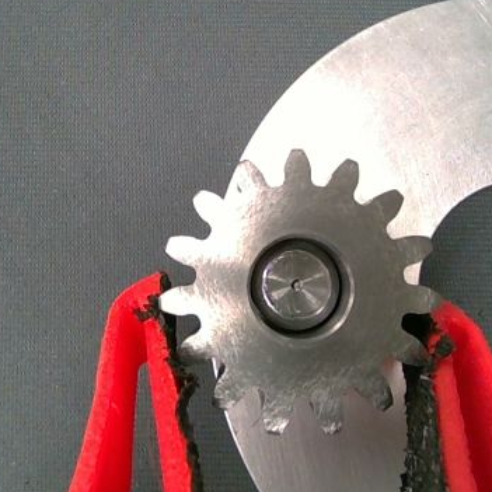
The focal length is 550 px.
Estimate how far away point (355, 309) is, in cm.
7.9
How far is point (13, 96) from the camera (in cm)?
13.1
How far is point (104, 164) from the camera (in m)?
0.128
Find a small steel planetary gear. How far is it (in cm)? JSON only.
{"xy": [300, 297], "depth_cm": 8.0}
